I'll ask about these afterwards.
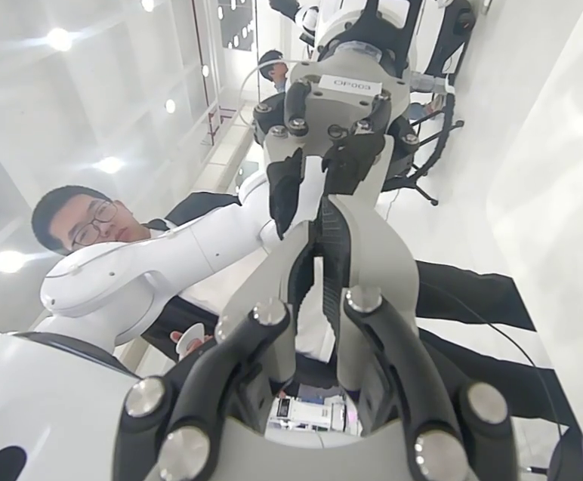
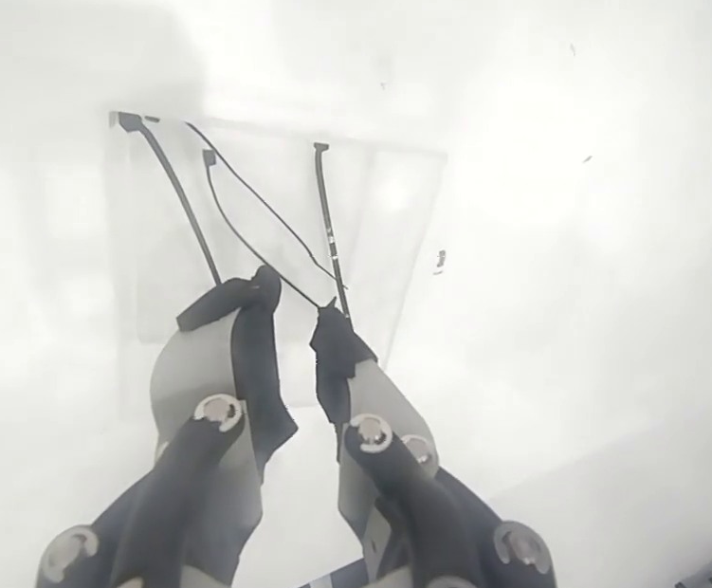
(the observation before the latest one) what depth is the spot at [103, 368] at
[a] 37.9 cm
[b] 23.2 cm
a
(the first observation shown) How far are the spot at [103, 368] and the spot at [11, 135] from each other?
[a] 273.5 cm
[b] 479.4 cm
b
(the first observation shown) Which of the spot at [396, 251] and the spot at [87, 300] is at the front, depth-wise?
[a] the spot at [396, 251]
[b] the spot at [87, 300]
a
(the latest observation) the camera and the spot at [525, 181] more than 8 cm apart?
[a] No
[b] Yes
b
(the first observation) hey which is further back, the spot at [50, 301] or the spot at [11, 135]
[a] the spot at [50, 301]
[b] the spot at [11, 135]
b
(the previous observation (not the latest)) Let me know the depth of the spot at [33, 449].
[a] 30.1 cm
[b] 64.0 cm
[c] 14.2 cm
a
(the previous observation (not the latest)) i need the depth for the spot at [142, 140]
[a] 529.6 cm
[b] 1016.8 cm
a
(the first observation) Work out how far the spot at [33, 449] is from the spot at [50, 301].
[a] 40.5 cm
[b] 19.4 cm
b
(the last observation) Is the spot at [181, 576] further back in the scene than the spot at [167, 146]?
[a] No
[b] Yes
a
